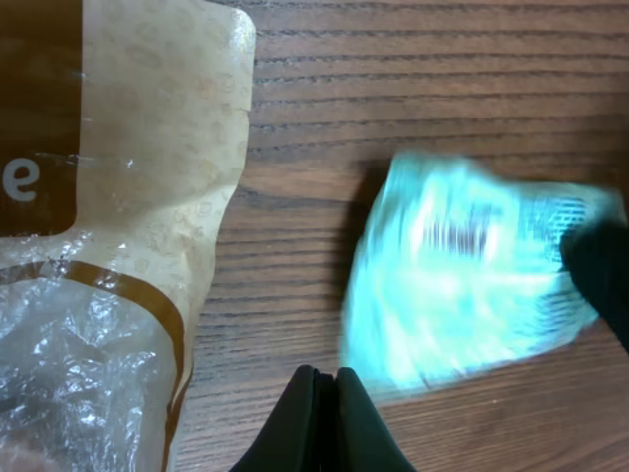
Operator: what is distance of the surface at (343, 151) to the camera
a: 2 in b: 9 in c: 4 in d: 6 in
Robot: d: 6 in
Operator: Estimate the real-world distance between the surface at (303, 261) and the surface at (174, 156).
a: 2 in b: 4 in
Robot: a: 2 in
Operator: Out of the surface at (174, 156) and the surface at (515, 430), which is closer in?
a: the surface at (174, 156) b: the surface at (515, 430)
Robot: a: the surface at (174, 156)
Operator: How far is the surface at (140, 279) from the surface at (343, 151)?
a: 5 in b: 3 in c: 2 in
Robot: b: 3 in
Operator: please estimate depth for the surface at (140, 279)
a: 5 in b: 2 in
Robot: a: 5 in
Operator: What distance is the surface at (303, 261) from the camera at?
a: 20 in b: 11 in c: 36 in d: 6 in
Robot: d: 6 in
